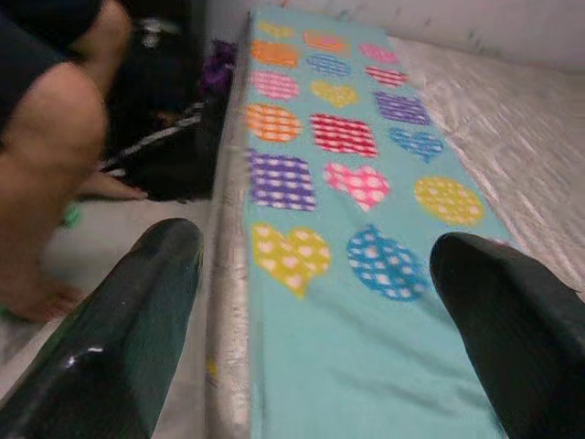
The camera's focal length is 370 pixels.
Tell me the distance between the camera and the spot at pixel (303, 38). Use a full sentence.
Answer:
Looking through the camera, the spot at pixel (303, 38) is about 114.8 centimeters away.
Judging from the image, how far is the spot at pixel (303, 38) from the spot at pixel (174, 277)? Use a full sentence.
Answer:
distance from the spot at pixel (303, 38) to the spot at pixel (174, 277) is roughly 121.5 centimeters
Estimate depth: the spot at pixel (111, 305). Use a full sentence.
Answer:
The estimated depth of the spot at pixel (111, 305) from the camera is 6.2 centimeters.
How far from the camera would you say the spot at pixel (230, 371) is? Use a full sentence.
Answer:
From the lens, the spot at pixel (230, 371) is about 40.8 centimeters away.
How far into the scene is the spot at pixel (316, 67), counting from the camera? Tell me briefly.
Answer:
The spot at pixel (316, 67) sits 102.3 centimeters from the camera.
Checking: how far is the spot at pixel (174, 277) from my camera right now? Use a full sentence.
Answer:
The camera is separated from the spot at pixel (174, 277) by 7.8 centimeters.
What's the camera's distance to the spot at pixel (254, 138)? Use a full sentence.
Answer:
From the viewpoint of this photo, the spot at pixel (254, 138) is 72.4 centimeters away.
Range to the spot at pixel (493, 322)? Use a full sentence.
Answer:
In camera coordinates, the spot at pixel (493, 322) has a depth of 7.5 centimeters.
